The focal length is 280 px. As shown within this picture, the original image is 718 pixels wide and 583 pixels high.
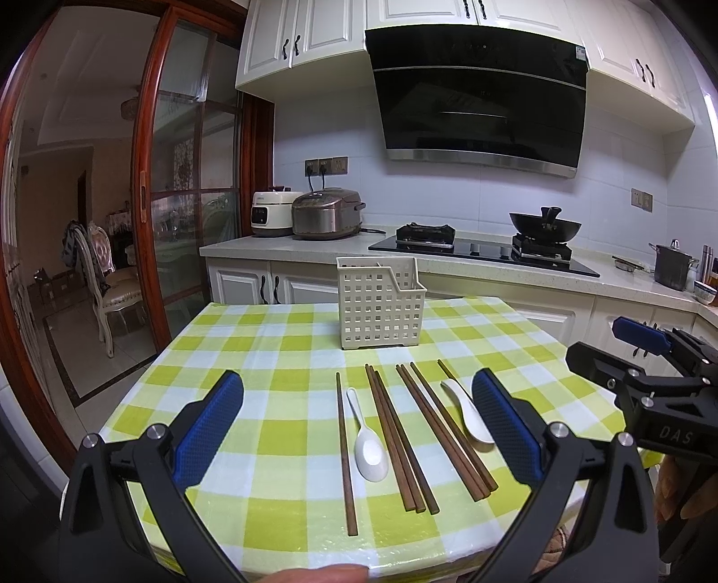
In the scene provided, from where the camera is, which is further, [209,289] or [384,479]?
[209,289]

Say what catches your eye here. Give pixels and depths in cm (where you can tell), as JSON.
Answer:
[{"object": "gas stove", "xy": [482, 248]}, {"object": "black range hood", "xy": [480, 94], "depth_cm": 81.1}, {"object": "chair", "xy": [122, 296], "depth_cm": 155.6}, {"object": "caddy", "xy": [379, 310], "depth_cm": 46.1}, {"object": "bench", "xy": [251, 354], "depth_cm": 45.6}, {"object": "green checked cloth", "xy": [269, 341], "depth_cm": 50.4}]

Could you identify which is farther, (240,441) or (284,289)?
(284,289)

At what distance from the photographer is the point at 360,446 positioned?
0.259 metres

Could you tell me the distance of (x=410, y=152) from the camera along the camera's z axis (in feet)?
3.720

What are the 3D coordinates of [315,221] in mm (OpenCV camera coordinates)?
(-172, -299, 1089)

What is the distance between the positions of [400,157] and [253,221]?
30.32 inches

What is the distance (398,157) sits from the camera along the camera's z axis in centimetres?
117.2

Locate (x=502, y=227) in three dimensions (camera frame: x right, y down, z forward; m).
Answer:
(0.696, -0.327, 1.177)

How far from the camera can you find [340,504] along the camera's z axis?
0.204 metres

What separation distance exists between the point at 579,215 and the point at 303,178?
150.6cm

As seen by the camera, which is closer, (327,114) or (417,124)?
(417,124)

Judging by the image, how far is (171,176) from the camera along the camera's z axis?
39.16 inches

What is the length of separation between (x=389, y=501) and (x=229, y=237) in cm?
160.4

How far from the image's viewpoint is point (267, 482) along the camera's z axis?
0.221 metres

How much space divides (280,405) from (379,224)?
1.194 m

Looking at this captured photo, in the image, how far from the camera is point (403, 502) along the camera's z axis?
204mm

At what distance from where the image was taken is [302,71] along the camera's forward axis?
3.183 ft
